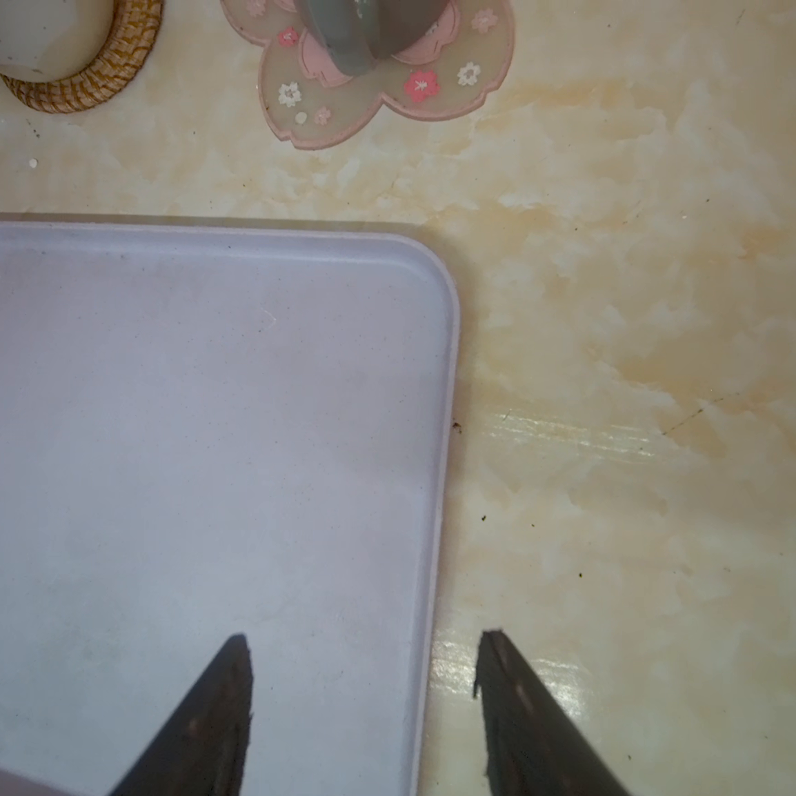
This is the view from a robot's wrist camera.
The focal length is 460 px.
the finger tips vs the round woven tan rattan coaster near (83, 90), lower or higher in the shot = Lower.
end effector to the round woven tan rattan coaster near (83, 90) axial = 22.7 cm.
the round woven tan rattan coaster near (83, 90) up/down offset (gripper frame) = 11.2 cm up.
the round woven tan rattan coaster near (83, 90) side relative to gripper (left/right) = Left.
